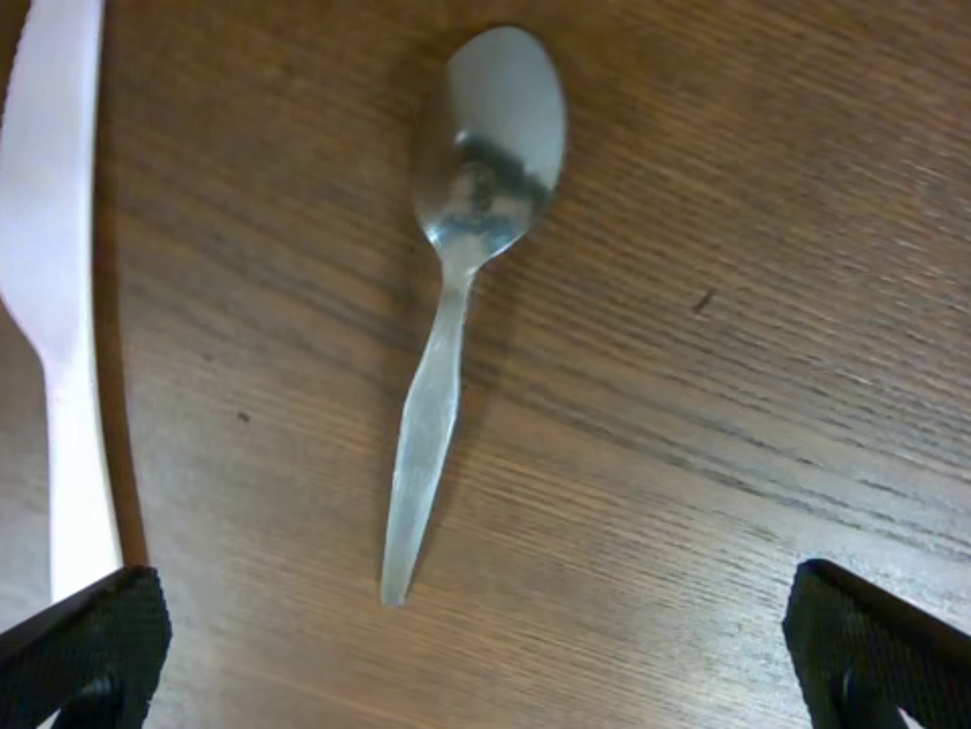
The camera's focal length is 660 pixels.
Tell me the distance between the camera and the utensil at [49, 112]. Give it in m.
Around 0.131 m
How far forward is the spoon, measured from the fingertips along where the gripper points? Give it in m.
Around 0.058 m
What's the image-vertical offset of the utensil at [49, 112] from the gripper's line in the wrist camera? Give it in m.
Up 0.060 m
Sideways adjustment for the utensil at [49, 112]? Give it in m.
Left 0.086 m
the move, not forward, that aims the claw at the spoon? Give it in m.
Right 0.002 m, up 0.058 m
